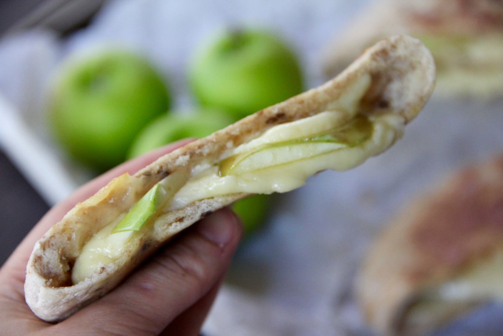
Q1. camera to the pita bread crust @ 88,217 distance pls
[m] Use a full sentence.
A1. The camera's distance to the pita bread crust @ 88,217 comes out to 0.225 metres.

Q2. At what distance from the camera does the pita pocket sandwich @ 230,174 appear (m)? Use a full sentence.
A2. The pita pocket sandwich @ 230,174 sits 0.236 metres from the camera.

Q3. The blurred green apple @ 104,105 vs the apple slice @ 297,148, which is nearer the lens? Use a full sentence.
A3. In the comparison between the blurred green apple @ 104,105 and the apple slice @ 297,148, the closer to the camera is the apple slice.

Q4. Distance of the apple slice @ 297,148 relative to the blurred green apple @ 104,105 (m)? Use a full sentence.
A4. The distance from the blurred green apple @ 104,105 to the apple slice @ 297,148 is 0.202 metres.

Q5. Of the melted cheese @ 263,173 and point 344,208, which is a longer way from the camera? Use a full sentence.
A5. Of the pair the melted cheese @ 263,173 and point 344,208, the one farther out is point 344,208.

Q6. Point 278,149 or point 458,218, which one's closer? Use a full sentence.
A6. Between point 458,218 and point 278,149, the lens is nearest to point 278,149.

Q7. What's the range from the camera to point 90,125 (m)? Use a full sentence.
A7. Point 90,125 lies at roughly 0.414 metres from the camera.

